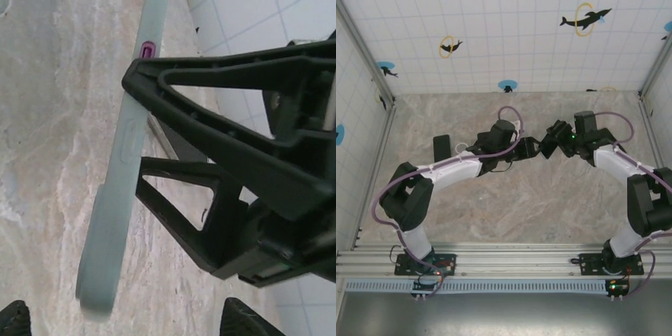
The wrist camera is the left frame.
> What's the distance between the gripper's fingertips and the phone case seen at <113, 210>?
3.4 cm from the fingertips.
